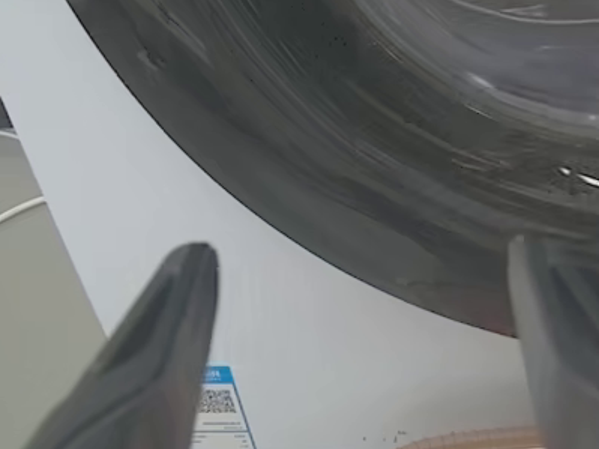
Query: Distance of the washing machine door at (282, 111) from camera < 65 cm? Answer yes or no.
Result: yes
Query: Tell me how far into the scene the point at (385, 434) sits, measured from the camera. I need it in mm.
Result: 523
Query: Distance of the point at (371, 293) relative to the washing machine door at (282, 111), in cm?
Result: 14.8
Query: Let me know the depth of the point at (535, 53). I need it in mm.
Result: 355
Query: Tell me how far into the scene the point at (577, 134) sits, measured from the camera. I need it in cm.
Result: 33.7
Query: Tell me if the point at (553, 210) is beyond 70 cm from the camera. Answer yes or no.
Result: no
